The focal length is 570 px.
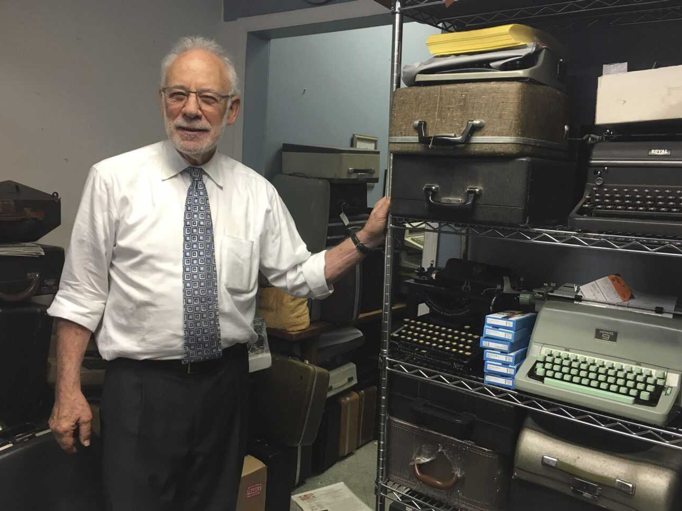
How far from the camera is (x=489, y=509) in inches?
65.5

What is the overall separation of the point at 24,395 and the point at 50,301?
1.70 feet

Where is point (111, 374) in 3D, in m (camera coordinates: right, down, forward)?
(-0.63, 0.33, 1.58)

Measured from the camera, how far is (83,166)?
246 centimetres

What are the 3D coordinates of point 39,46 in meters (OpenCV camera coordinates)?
(-1.19, -0.83, 2.27)

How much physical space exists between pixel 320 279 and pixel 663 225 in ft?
3.08

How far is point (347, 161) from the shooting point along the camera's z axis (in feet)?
9.37

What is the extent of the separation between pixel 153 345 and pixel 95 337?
0.72 feet

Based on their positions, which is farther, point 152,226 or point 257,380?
point 257,380

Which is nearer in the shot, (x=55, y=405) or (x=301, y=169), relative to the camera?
(x=55, y=405)

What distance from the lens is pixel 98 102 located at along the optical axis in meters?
2.50

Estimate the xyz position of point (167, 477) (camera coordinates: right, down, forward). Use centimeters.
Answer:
(-48, 62, 158)

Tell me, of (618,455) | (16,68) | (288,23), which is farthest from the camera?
(288,23)

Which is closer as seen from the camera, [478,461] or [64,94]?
[478,461]

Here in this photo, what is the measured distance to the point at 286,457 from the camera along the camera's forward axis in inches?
93.4

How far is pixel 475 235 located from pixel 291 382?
1.21 metres

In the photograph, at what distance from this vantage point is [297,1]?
108 inches

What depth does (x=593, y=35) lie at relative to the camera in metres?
1.80

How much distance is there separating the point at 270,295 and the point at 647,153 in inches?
68.5

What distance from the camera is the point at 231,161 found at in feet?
5.88

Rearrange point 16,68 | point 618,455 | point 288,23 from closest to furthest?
point 618,455, point 16,68, point 288,23

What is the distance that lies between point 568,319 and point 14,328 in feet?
5.71

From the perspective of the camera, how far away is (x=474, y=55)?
148cm
